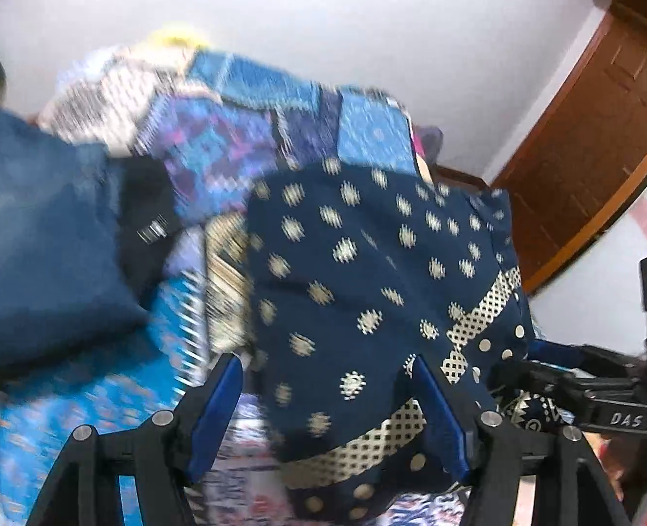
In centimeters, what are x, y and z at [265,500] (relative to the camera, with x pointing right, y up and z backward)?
(-3.7, -14.7, -14.1)

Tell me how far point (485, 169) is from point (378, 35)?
140.5 centimetres

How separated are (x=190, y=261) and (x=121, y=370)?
0.12 m

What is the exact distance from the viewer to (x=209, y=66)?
1.448ft

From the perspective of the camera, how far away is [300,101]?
0.48 m

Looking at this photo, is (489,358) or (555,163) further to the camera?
(555,163)

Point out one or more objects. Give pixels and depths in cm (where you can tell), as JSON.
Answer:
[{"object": "wooden door", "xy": [611, 128]}, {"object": "patchwork quilt", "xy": [239, 133], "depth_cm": 38.9}, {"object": "navy garment", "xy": [366, 270], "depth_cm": 14.9}]

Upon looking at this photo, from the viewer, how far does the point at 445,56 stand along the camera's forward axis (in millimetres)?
1172

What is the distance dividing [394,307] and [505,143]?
2280mm

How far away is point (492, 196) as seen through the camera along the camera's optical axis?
21.3 centimetres

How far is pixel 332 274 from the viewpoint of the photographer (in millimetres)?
146

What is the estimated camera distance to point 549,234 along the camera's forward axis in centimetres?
150.6

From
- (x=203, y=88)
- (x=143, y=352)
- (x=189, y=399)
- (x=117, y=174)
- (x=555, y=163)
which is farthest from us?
(x=555, y=163)

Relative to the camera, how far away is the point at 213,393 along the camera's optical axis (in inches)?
3.20

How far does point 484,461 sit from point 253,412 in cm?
15.9

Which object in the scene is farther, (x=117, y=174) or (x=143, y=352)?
(x=117, y=174)

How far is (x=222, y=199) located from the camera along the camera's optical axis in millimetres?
267

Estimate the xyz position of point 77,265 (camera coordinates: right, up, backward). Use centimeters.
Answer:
(-13.5, 0.1, -12.3)
